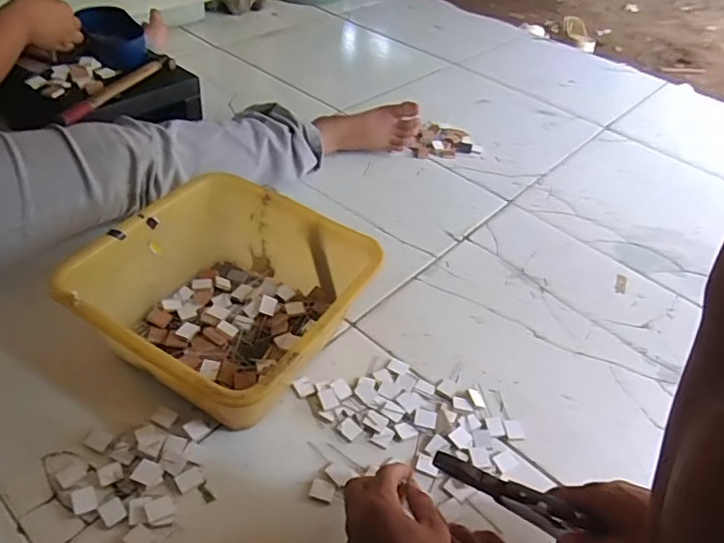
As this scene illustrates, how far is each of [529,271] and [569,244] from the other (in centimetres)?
10.4

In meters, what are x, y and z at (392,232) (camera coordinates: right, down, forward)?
(0.047, -0.060, 0.860)

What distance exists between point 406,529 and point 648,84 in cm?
136.5

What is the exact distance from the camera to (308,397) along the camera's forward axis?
24.56 inches

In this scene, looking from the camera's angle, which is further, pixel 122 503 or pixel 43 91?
pixel 43 91

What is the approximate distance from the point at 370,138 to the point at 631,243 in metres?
0.460

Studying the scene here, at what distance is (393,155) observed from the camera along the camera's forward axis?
3.293ft

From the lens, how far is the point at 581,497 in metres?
0.471

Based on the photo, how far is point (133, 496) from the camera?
52.2 centimetres

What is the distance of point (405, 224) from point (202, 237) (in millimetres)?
312

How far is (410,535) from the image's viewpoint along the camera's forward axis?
1.387ft

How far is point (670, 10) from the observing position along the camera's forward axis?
2357mm

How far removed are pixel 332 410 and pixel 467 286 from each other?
0.283 m

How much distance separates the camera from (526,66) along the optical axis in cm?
134.3

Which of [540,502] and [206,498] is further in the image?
[206,498]

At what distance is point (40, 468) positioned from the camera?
537 mm

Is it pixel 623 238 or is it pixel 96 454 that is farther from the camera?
pixel 623 238

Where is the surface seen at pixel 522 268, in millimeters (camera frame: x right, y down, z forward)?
(237, -5, 827)

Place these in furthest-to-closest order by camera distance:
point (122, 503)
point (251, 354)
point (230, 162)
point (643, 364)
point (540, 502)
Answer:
1. point (230, 162)
2. point (643, 364)
3. point (251, 354)
4. point (122, 503)
5. point (540, 502)

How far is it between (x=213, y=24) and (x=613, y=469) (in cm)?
127.5

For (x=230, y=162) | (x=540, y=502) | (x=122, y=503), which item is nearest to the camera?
(x=540, y=502)

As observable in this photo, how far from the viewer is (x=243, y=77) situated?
46.07 inches

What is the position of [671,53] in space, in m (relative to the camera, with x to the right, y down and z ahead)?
(1.071, -0.755, 1.934)
